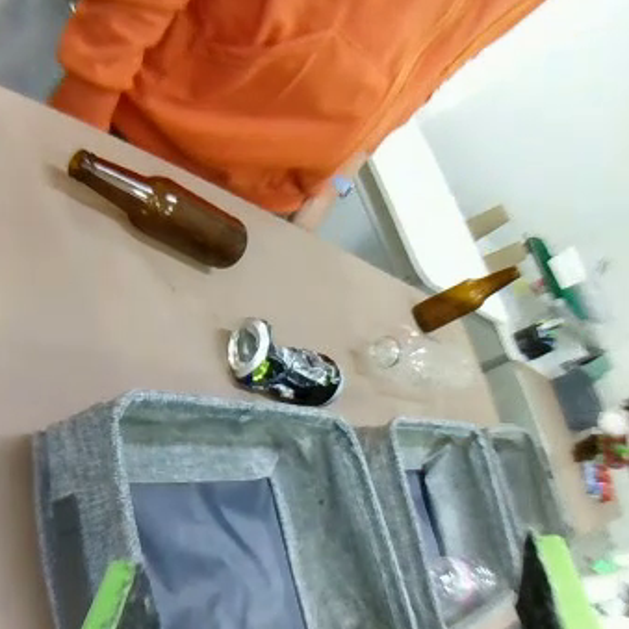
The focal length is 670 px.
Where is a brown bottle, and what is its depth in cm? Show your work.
Pixel: (169, 212)
Endpoints: (142, 231), (172, 180)
Span in the image = sqrt((172 - 142)^2 + (231 - 180)^2) = 59 px
Real span: about 5.3 cm
Distance = focal length * real span / span in the image = 670 * 5.3 / 59 = 60.2 cm
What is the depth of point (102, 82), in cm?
67.2
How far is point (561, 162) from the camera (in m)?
3.158
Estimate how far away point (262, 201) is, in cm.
86.7
